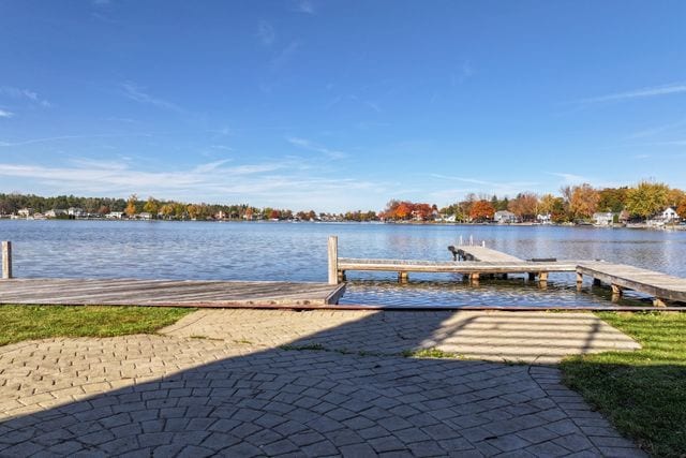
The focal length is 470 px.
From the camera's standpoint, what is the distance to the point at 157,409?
170 inches

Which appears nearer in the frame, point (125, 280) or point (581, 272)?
point (125, 280)

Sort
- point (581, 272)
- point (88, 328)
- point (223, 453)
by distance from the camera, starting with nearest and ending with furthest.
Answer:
point (223, 453) → point (88, 328) → point (581, 272)

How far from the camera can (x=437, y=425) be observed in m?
3.98

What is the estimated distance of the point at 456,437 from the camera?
3760 mm

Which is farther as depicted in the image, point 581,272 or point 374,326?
point 581,272

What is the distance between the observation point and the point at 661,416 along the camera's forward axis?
4.07 m

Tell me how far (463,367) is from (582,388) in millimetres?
1340

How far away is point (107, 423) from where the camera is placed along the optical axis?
3998mm

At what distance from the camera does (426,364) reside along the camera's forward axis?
5.84 m

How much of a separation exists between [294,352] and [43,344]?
12.0 feet

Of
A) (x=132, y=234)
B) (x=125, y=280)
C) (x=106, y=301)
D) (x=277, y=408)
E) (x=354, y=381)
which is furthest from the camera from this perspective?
(x=132, y=234)

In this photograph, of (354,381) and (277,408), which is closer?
(277,408)

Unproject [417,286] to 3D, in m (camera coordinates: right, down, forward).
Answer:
(3.43, 2.66, 21.52)

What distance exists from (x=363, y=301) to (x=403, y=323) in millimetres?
8684

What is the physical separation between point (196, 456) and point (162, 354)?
3165 millimetres

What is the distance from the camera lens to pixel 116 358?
6.02 metres

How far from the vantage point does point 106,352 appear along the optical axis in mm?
6340

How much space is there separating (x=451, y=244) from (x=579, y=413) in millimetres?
50815

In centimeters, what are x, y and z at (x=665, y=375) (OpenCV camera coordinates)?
(359, 164, 522)

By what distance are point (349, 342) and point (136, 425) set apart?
3597 mm

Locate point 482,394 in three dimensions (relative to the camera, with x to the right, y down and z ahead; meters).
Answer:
(1.43, 1.68, 4.77)

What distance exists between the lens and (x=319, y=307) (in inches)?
392
